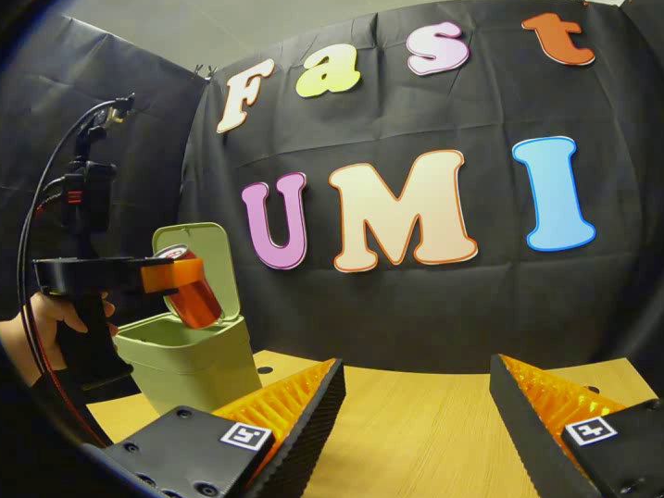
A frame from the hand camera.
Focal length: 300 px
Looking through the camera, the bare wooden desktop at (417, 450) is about 406 millimeters away.
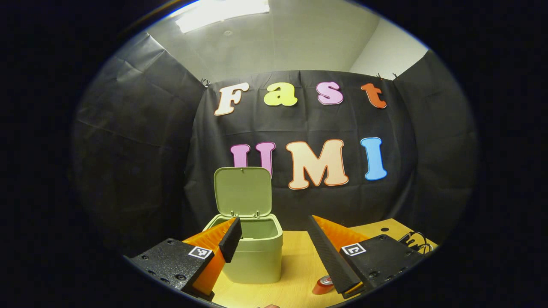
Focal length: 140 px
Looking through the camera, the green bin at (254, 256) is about 251 millimeters away.
